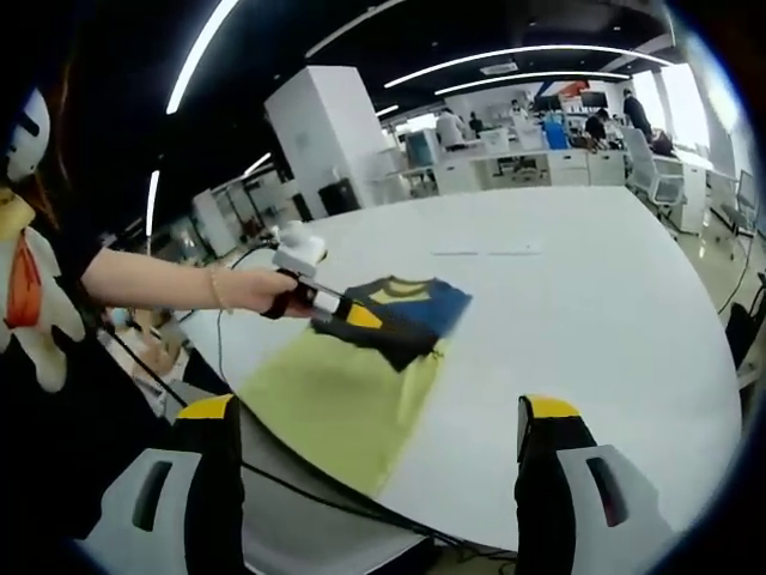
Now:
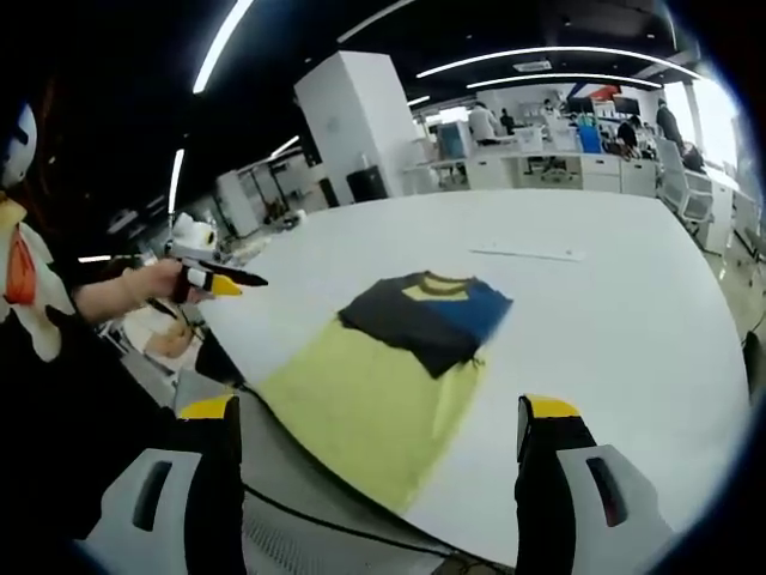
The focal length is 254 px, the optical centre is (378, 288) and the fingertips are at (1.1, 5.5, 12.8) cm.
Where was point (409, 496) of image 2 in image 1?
[379, 480]
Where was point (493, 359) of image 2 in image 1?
[452, 351]
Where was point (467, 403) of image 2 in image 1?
[428, 391]
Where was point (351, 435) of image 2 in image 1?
[324, 428]
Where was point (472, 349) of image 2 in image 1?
[432, 343]
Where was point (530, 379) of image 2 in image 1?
[489, 366]
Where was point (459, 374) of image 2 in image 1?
[420, 366]
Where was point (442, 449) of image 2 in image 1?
[406, 436]
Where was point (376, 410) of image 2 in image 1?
[346, 404]
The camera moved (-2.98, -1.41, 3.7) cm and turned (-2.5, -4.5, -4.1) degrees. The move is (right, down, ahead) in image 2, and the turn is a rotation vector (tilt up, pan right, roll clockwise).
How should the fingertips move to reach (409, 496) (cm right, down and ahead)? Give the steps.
Match in image 1: (379, 480)
Lens distortion: too large to triangulate
Estimated depth ~ 21.3 cm
Right of the camera ~ 3.4 cm
Down from the camera ~ 23.4 cm
Offset = (right, down, depth) - fingertips = (3.4, 23.4, 21.3) - (1.1, 5.5, 12.8) = (2.3, 17.9, 8.5) cm
Would closing now pinch that exact spot? no
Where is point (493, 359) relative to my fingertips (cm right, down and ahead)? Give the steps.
Match in image 1: (452, 351)
Lens distortion: too large to triangulate
Estimated depth ~ 33.9 cm
Right of the camera ~ 17.1 cm
Down from the camera ~ 10.6 cm
Offset = (right, down, depth) - fingertips = (17.1, 10.6, 33.9) - (1.1, 5.5, 12.8) = (16.0, 5.1, 21.1) cm
Would closing now pinch that exact spot? no
